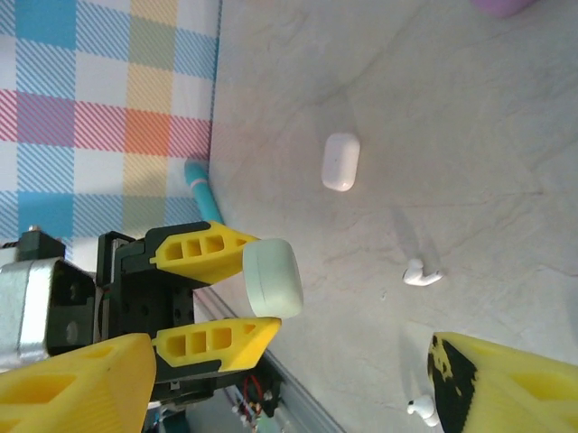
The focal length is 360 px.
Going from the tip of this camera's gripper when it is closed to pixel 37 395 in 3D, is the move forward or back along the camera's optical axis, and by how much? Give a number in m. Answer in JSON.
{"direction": "back", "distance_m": 0.022}

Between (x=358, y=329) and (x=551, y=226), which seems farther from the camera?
(x=358, y=329)

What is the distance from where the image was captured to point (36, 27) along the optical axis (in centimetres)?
60.6

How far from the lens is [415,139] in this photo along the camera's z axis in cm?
30.6

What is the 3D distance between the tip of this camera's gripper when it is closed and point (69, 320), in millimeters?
109

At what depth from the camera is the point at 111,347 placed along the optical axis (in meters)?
0.08

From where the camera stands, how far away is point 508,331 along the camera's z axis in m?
0.24

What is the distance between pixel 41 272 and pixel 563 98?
295 millimetres

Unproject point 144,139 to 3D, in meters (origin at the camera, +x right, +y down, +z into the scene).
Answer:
(-0.288, -0.162, 0.728)

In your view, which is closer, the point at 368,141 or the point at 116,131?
the point at 368,141

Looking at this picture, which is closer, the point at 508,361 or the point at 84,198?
the point at 508,361

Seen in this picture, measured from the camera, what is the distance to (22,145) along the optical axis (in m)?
0.62

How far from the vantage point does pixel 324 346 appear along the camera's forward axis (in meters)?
0.41

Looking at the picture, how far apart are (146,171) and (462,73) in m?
0.64

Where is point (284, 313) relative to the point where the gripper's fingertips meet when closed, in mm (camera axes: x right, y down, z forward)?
(-1, 14, 90)

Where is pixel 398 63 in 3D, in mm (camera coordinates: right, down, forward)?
(104, -141, 322)

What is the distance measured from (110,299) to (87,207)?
1.902ft

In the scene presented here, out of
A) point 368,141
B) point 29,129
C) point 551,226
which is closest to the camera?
point 551,226

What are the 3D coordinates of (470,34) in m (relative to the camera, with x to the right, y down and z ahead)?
(0.140, -0.137, 0.264)

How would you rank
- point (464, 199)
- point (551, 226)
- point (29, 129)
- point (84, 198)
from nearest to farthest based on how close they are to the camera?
point (551, 226)
point (464, 199)
point (29, 129)
point (84, 198)

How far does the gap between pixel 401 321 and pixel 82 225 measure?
637 millimetres

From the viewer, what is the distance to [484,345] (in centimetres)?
8.1

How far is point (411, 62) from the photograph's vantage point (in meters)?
0.31

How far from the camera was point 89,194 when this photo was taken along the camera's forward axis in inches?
27.34

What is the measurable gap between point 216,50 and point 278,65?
1.085ft

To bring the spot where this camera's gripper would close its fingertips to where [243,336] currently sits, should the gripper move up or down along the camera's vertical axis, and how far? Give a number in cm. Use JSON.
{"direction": "down", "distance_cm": 2.7}

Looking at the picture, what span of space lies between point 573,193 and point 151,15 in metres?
0.75
